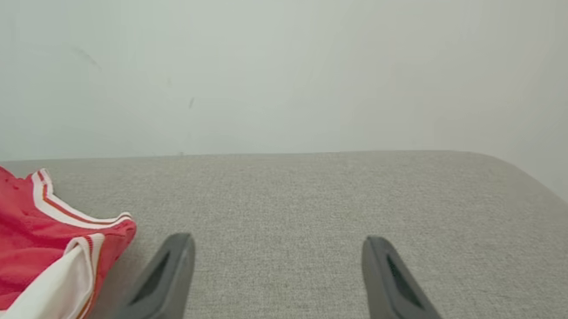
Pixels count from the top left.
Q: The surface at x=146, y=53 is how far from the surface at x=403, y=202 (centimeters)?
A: about 49.9 cm
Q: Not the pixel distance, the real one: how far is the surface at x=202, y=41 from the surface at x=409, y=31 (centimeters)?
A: about 33.1 cm
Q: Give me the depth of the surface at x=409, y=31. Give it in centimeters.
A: about 70.2 cm
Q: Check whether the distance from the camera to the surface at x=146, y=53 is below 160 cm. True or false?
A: true
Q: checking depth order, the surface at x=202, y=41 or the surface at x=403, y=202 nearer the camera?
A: the surface at x=403, y=202
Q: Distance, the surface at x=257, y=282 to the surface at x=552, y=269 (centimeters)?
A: about 21.4 cm
